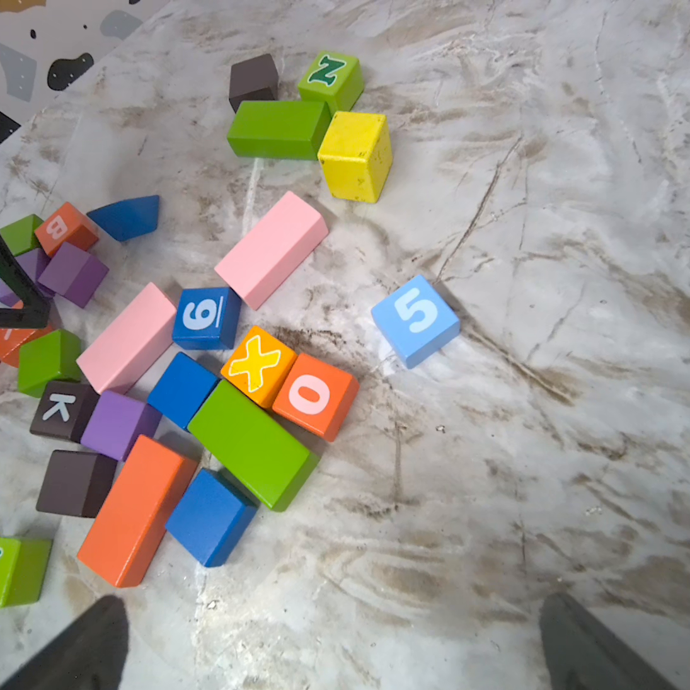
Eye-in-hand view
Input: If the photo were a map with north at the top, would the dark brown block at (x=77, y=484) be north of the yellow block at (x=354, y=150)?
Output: no
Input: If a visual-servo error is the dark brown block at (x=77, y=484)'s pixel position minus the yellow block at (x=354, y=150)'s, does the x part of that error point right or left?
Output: left
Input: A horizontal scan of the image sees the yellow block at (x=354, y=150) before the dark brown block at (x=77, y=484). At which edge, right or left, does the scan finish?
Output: left
